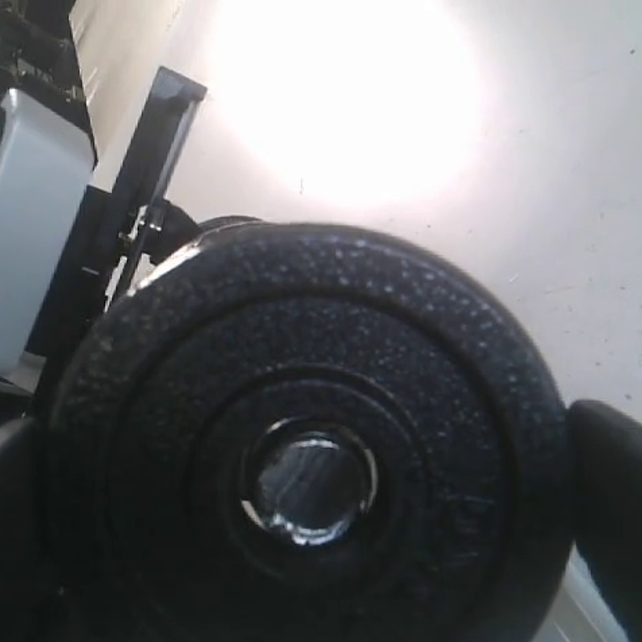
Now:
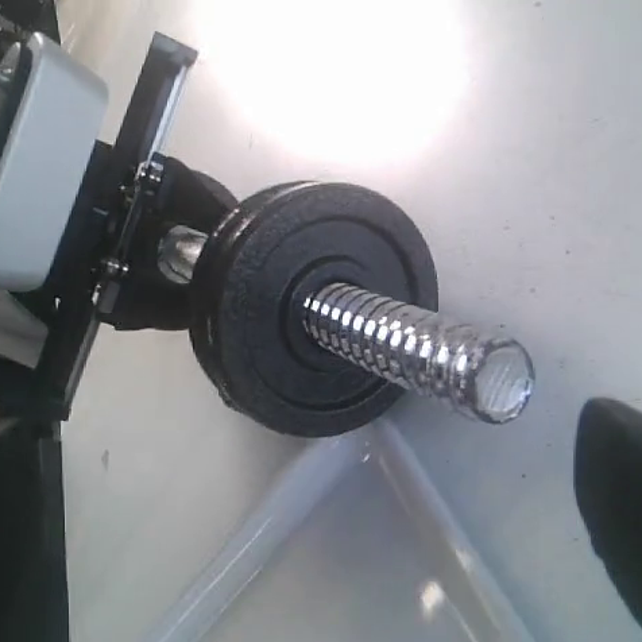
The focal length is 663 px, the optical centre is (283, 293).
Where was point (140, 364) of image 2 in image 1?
hidden
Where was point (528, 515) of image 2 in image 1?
out of view
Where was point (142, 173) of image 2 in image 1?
moved
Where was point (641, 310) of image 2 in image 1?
out of view
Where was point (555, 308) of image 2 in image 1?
out of view
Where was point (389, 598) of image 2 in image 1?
out of view
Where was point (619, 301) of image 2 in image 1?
out of view
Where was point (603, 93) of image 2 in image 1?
out of view
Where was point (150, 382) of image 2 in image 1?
hidden
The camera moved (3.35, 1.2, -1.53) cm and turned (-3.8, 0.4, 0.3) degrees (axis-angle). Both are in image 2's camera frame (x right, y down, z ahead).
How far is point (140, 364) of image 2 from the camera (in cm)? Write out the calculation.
In image 1: hidden, so can't triangulate
Estimated depth ≈ 43.9 cm
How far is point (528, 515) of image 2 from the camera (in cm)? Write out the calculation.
In image 1: out of view, so can't triangulate
Estimated depth ≈ 19.1 cm
